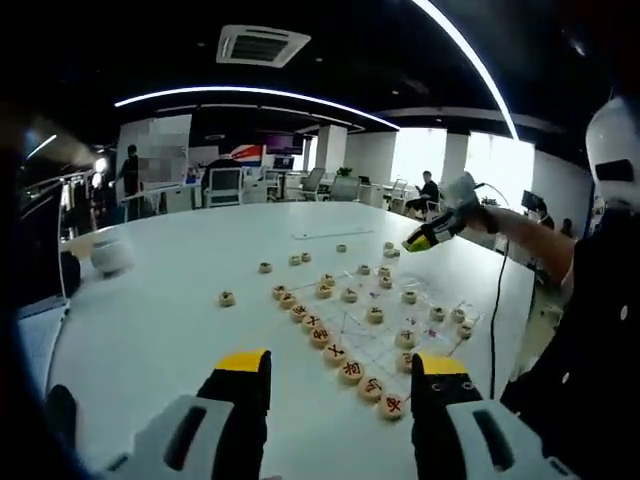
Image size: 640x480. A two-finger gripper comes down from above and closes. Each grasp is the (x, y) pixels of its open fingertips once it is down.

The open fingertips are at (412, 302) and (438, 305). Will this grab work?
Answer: No

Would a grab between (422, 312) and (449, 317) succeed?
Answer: Yes

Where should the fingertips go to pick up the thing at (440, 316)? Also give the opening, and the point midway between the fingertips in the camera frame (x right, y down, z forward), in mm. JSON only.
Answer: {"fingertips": [[423, 310], [449, 320]], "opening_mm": 49, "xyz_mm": [166, 94, 310]}

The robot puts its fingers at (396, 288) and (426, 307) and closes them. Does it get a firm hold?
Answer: Yes

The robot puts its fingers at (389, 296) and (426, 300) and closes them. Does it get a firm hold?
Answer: Yes

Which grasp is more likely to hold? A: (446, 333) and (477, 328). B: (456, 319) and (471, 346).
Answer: A

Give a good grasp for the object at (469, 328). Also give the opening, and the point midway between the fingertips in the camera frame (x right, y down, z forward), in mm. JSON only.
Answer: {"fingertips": [[452, 326], [476, 339]], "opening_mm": 48, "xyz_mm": [200, 116, 270]}

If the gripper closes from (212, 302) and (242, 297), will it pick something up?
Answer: Yes

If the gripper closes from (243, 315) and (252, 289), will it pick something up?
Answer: No

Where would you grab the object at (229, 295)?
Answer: [[213, 303], [240, 298]]

